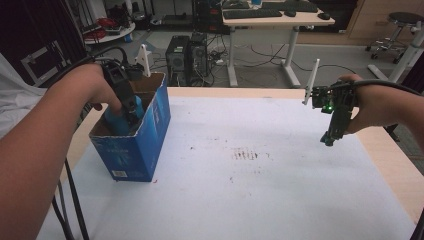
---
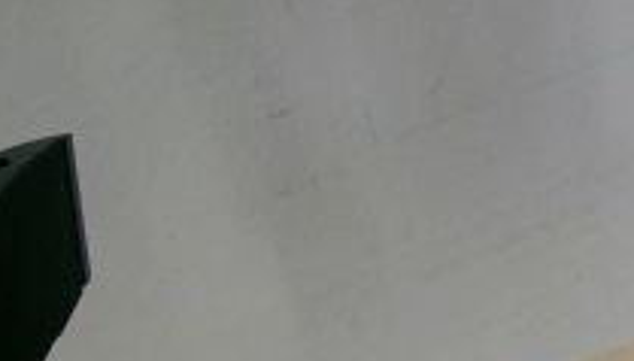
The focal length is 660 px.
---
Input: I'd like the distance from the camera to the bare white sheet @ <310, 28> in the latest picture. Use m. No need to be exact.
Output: About 0.20 meters
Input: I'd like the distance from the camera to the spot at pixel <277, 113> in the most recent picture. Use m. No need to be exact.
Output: About 0.21 meters
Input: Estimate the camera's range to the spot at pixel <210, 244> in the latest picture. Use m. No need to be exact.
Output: About 0.23 meters
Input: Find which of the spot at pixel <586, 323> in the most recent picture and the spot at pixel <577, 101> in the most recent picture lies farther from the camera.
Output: The spot at pixel <586, 323> in the most recent picture
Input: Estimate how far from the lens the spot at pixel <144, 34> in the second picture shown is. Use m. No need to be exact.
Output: About 0.20 meters
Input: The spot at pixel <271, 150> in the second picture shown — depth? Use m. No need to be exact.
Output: About 0.22 meters
